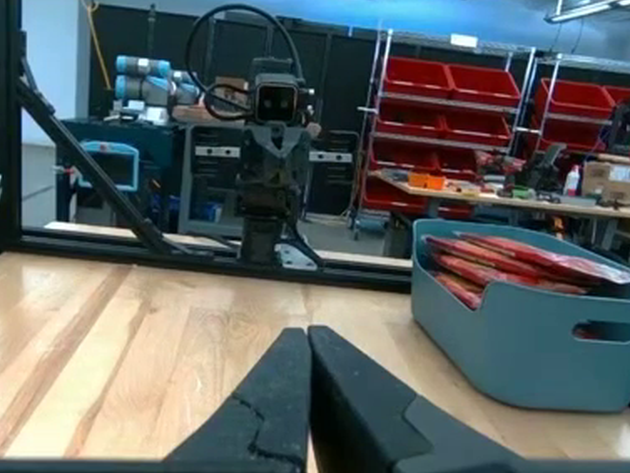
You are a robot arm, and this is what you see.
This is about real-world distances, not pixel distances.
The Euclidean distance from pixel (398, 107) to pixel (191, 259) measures 11.3 ft.
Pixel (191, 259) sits 2.4 ft from the camera.
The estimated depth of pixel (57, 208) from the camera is 8.6 ft.
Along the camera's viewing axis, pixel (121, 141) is 8.2 ft out.
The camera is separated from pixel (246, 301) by 2.2 ft.
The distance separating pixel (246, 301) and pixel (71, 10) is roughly 13.6 ft.
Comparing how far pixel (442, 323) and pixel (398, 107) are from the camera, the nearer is pixel (442, 323).
